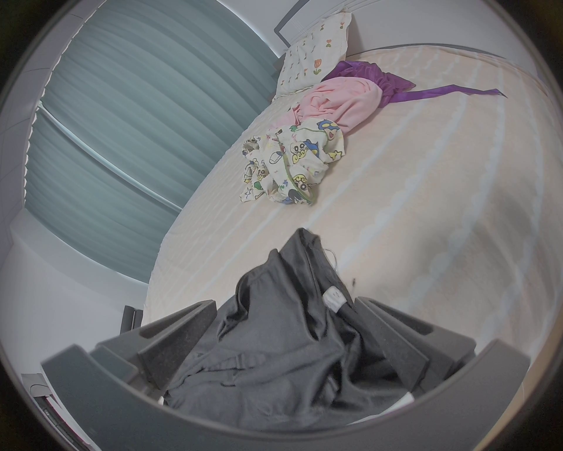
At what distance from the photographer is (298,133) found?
244 mm

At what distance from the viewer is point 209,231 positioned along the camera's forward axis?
46.6cm

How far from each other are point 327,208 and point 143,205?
1.88m

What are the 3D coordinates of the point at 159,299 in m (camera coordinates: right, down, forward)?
(-0.591, 0.356, 0.566)

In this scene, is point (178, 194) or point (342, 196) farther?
point (178, 194)

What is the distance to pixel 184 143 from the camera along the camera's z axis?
1144 millimetres

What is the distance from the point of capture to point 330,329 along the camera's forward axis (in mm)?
122

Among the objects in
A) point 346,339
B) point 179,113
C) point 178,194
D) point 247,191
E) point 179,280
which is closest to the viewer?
point 346,339

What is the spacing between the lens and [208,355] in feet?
0.64

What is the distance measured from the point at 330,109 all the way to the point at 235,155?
0.65 metres

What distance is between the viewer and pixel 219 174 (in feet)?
2.58

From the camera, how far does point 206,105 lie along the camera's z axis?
3.394ft

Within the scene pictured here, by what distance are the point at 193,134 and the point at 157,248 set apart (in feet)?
4.78

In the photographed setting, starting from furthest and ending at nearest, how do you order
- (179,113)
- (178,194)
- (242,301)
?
(178,194) → (179,113) → (242,301)

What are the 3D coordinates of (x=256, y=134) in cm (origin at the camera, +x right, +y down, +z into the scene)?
(-12.7, -46.5, 70.4)

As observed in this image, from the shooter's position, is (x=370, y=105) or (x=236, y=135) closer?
(x=370, y=105)

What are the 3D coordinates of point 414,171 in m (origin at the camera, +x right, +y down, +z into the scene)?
(0.167, -0.068, 0.146)

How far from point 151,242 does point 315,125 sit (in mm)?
2155

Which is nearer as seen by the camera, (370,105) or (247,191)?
(370,105)

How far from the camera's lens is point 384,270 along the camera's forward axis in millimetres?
130

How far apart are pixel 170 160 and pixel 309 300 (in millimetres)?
1645

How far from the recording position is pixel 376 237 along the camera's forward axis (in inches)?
5.89

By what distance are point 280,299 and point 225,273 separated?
6.61 inches
